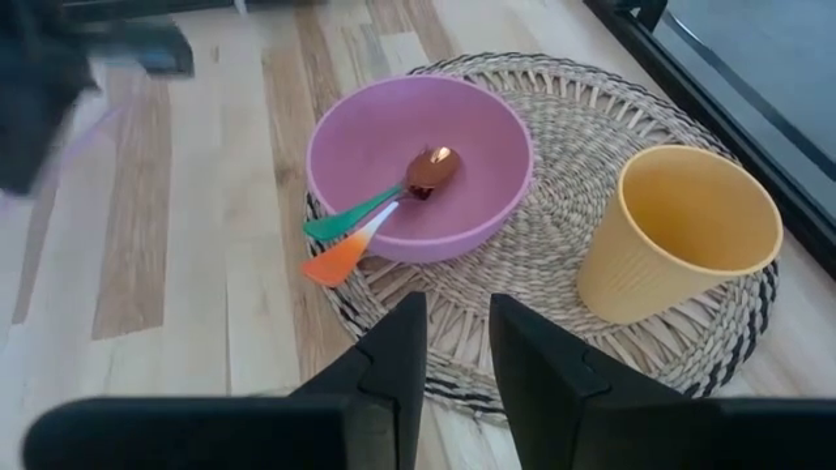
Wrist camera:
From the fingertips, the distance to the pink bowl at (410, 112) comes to 254 mm.
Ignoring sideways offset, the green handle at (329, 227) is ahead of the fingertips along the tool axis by 131 mm.
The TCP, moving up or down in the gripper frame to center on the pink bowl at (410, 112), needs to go 28 mm up.
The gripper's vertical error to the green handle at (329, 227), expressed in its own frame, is 25 mm down.
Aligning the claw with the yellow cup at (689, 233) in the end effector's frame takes 155 mm right and 34 mm down.
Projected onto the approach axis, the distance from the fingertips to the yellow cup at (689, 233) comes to 148 mm.
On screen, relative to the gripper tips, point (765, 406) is lower.
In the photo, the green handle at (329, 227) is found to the left of the gripper.
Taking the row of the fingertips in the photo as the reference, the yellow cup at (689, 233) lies above it.
